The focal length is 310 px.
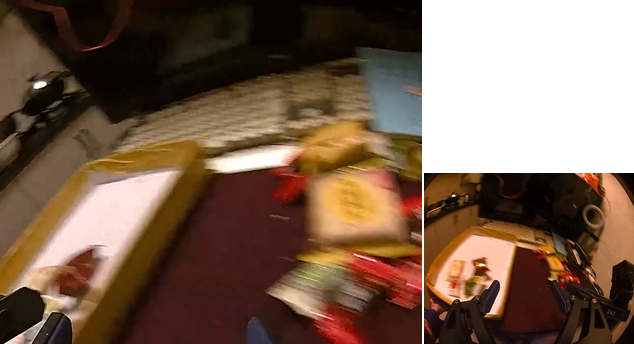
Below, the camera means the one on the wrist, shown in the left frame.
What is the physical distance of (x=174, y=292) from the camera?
24.1 cm

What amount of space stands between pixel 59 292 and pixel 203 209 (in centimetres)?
17.4

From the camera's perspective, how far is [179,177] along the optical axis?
31.6cm

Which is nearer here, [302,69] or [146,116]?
[302,69]

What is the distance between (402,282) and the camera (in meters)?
0.16

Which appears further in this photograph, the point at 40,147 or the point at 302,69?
the point at 40,147

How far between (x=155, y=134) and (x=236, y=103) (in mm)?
140

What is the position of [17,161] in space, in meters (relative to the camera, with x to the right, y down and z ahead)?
(-0.745, -0.074, 1.021)

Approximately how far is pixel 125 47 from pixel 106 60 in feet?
0.17

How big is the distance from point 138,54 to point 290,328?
450 mm

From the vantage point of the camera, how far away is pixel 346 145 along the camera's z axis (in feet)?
0.88

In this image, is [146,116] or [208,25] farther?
[146,116]

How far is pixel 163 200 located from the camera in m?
0.29

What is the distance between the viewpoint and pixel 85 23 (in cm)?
39.1

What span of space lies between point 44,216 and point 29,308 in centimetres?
32.9

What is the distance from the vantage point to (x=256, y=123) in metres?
0.38

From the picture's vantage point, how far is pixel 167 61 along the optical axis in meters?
0.47

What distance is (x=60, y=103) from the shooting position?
4.882ft

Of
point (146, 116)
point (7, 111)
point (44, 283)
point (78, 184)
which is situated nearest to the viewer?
point (44, 283)

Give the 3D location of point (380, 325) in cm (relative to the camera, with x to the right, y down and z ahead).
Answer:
(11.0, 8.5, 15.0)

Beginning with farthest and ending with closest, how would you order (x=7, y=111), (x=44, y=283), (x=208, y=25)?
(x=7, y=111) → (x=208, y=25) → (x=44, y=283)

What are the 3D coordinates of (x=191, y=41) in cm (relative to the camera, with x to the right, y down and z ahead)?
(-2.2, -20.0, 43.6)

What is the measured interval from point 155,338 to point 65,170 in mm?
1149
